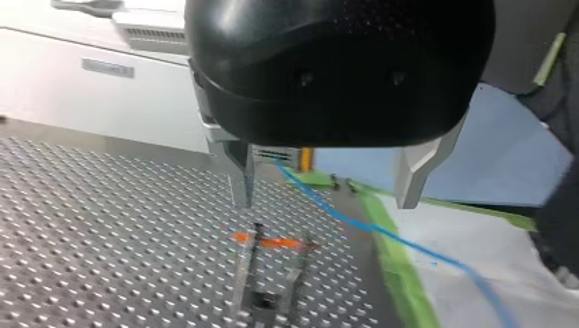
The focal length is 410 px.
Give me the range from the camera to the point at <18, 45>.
99.0 cm

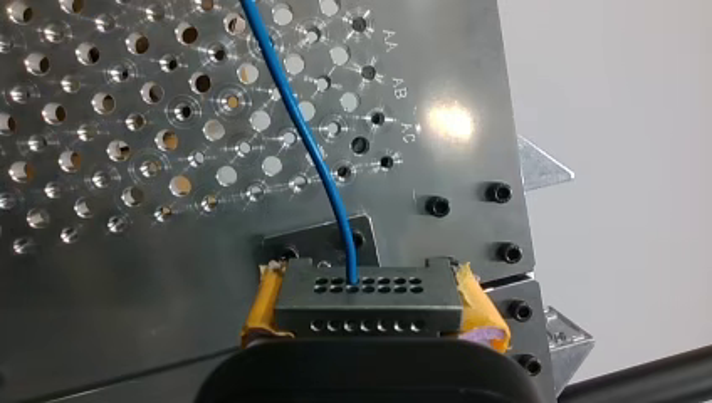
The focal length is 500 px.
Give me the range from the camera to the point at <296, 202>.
22.5 cm

